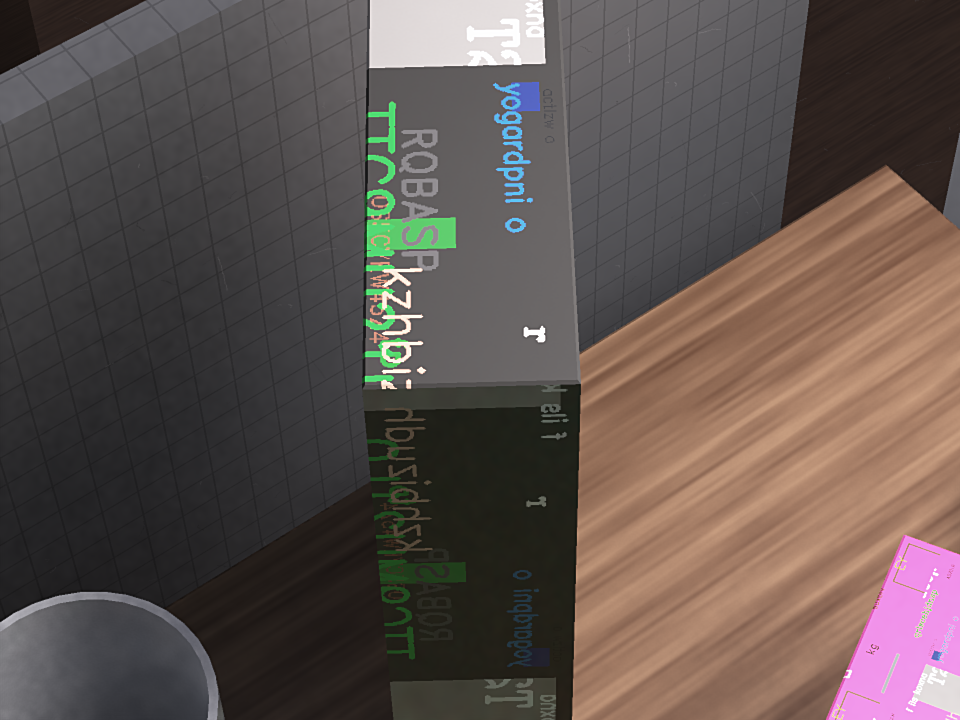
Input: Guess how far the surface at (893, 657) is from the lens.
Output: 76.2 cm
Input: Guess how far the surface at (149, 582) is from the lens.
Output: 103.7 cm
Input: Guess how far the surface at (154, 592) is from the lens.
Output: 104.4 cm
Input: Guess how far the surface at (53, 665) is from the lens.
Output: 83.0 cm
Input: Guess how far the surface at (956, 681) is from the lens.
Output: 75.6 cm
